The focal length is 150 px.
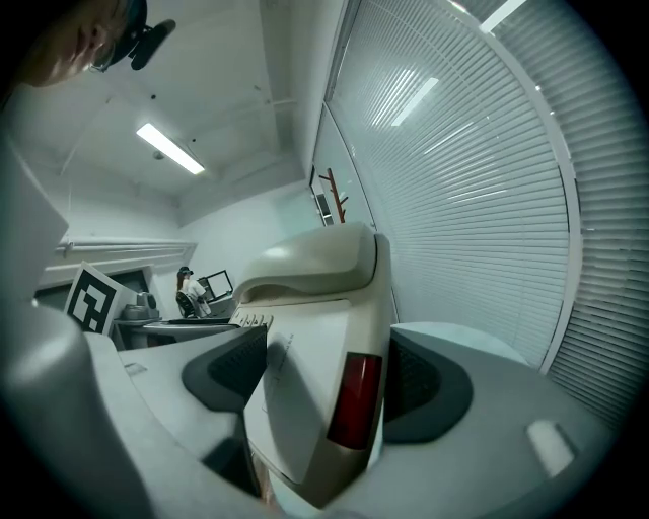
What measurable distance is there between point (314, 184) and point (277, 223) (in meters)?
1.256

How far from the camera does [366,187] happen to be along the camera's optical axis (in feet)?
3.893

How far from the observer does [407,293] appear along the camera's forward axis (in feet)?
3.710

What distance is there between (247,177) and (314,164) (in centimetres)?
185.3

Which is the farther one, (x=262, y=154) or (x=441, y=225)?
(x=262, y=154)

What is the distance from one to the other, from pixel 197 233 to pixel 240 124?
259.5cm

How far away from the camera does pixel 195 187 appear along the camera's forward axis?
292.3 centimetres

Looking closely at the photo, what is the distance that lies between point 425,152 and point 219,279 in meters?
3.687

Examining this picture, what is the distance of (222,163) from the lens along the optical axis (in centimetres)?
283.8

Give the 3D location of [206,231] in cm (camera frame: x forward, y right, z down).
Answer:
(305.6, -277.5, -52.9)

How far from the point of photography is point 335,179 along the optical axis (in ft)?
5.810

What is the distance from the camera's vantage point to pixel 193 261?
3015 mm

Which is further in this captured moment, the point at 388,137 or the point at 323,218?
the point at 323,218

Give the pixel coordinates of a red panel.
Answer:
(351, 399)

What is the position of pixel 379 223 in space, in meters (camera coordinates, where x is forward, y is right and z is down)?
(1.210, 0.462, -0.254)

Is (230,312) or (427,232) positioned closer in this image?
(427,232)

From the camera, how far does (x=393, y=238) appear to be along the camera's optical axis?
3.590 ft

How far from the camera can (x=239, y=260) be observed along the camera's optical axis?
10.585 feet
